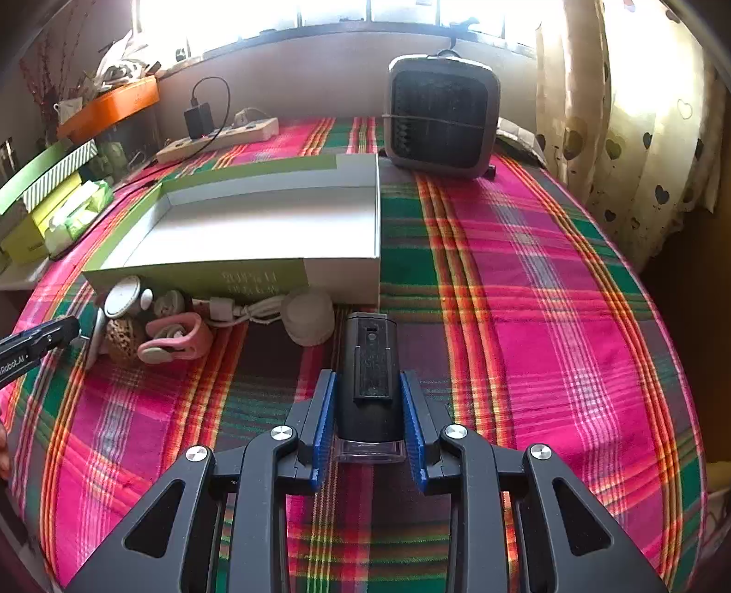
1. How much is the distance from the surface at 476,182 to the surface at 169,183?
The distance is about 33.8 cm.
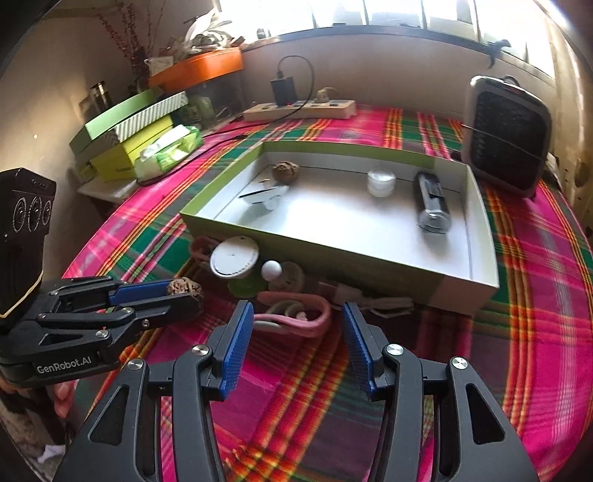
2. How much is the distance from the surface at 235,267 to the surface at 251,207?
The distance is about 10.2 cm.
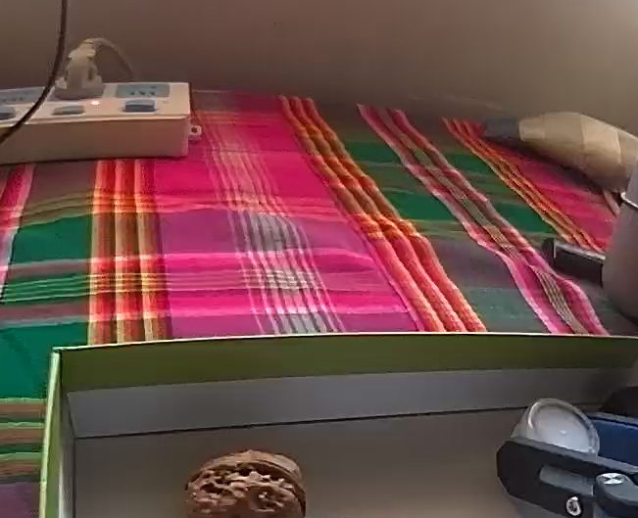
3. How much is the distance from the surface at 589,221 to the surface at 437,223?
The distance is about 14.0 cm.
